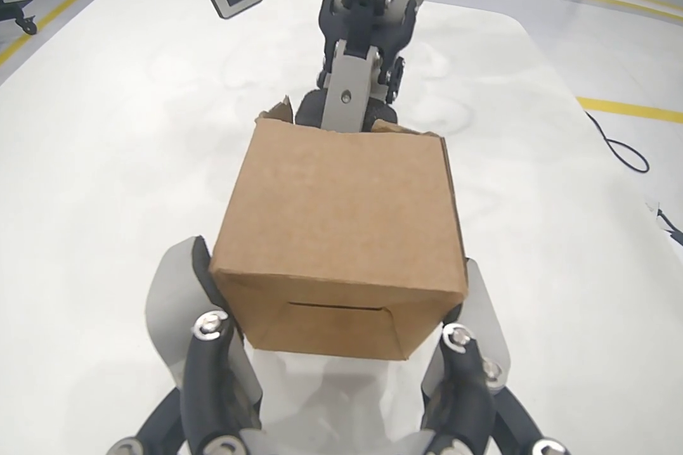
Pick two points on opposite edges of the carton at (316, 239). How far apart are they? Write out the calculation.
Actual size ≈ 7.8 cm
Opposite edges: (220, 229), (463, 255)
Size in pixels = √((463 − 220)² + (255 − 229)²) = 244 px
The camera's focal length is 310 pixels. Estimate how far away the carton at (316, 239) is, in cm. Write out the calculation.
Depth = focal length × actual size / size in pixels = 310 × 7.8 / 244 = 9.9 cm
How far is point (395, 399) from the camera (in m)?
0.151
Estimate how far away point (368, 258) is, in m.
0.093
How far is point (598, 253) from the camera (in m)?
0.209
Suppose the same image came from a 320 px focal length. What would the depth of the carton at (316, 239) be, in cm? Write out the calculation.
Depth = focal length × actual size / size in pixels = 320 × 7.8 / 244 = 10.2 cm
